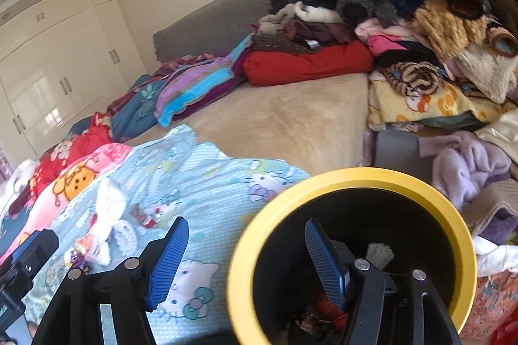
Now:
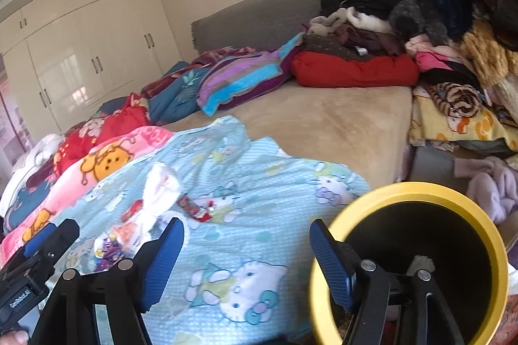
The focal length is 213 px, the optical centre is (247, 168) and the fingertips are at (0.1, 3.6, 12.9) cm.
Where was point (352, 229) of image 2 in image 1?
[278, 222]
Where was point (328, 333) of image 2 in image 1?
[243, 326]
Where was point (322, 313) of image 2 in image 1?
[238, 306]
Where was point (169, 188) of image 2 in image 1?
[114, 200]
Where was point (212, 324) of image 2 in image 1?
[155, 319]
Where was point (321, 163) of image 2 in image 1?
[256, 161]
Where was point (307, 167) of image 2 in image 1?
[241, 167]
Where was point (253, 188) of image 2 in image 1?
[192, 192]
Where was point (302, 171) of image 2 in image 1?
[236, 171]
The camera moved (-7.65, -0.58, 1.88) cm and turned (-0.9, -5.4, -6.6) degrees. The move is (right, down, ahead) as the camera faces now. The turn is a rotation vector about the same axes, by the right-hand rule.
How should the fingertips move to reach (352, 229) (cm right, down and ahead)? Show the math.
In image 1: (278, 222)
Lens distortion: too large to triangulate
Depth ≈ 23.2 cm
Right of the camera ≈ 13.0 cm
Down from the camera ≈ 7.5 cm
Offset = (right, down, depth) - fingertips = (13.0, 7.5, 23.2) - (0.1, 3.6, 12.9) = (12.9, 3.9, 10.3) cm
Would closing now pinch that exact spot? no
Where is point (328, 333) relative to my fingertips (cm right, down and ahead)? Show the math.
In image 1: (243, 326)
Lens distortion: too large to triangulate
Depth ≈ 13.3 cm
Right of the camera ≈ 7.1 cm
Down from the camera ≈ 14.4 cm
Offset = (right, down, depth) - fingertips = (7.1, 14.4, 13.3) - (0.1, 3.6, 12.9) = (7.0, 10.8, 0.4) cm
Would closing now pinch that exact spot? no
